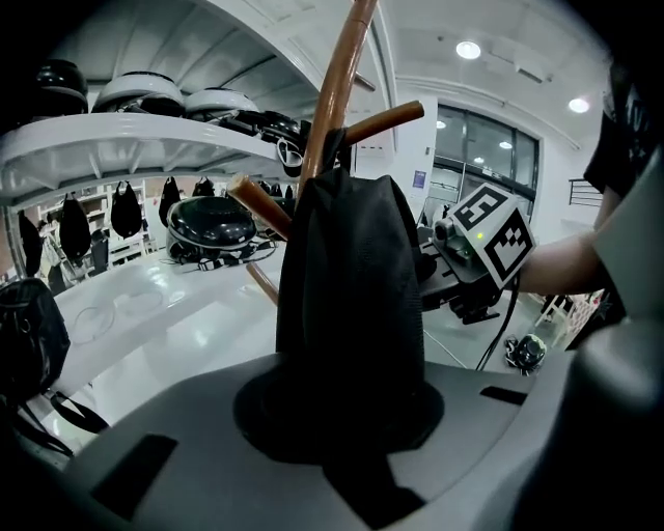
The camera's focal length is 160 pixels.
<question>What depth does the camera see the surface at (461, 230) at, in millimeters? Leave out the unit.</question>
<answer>143</answer>
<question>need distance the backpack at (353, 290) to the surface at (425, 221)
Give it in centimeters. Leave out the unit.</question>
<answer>481</answer>
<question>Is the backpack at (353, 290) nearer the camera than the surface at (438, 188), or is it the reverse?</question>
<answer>backpack at (353, 290)</answer>
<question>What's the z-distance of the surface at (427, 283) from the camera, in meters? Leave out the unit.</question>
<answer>0.16</answer>
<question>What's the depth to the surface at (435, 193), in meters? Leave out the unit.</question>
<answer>3.73</answer>
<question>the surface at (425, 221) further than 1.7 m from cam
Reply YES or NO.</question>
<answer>YES</answer>
